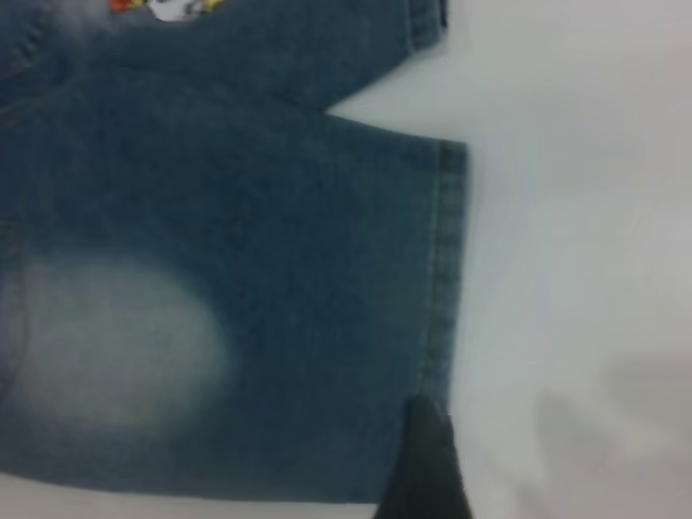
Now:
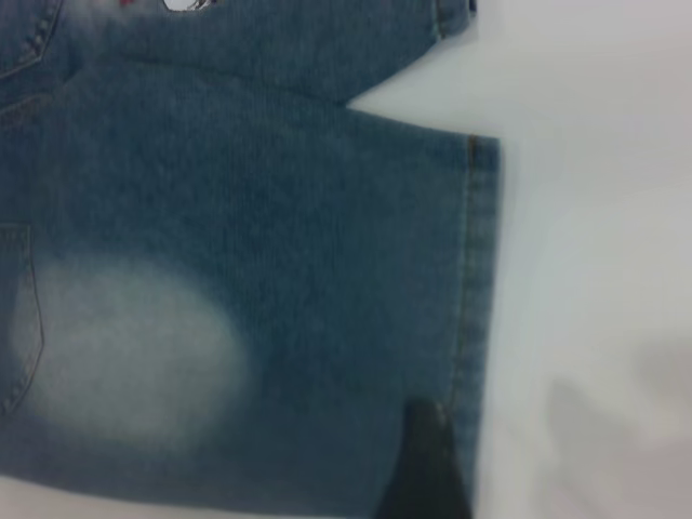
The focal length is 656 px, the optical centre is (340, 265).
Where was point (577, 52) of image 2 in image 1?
[540, 65]
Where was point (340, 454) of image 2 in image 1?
[314, 442]
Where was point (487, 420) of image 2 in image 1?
[454, 408]
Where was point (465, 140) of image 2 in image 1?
[435, 144]
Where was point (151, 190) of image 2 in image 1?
[137, 190]
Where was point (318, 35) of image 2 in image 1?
[299, 45]
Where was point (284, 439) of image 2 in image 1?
[261, 428]
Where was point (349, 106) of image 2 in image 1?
[328, 112]
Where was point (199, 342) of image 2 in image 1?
[180, 335]
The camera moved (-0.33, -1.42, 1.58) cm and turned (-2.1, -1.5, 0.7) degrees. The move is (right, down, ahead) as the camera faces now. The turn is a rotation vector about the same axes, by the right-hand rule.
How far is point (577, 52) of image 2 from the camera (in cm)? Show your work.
In image 1: (540, 65)
Lens distortion: small
With the camera's turn undone = (540, 65) rotated by (2.1, 1.5, -0.7) degrees = (559, 34)
Parallax in x = 559 - 577 = -18 px
Pixels from centre = 559 - 340 = 219 px
Depth = (focal length × move right - pixels from centre × move ahead) / parallax = (656 × (-0.33) - 219 × 1.58) / (-18) = (-216.48 - 346.02) / (-18) = -562.5 / (-18) = 31.2 cm
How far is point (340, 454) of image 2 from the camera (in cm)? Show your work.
In image 1: (314, 442)
Lens distortion: small
With the camera's turn undone = (314, 442) rotated by (2.1, 1.5, -0.7) degrees = (333, 417)
Parallax in y = 417 - 454 = -37 px
Pixels from centre = 417 - 265 = 152 px
Depth = (focal length × move down - pixels from centre × move ahead) / parallax = (656 × (-1.42) - 152 × 1.58) / (-37) = (-931.52 - 240.16) / (-37) = -1171.68 / (-37) = 31.7 cm
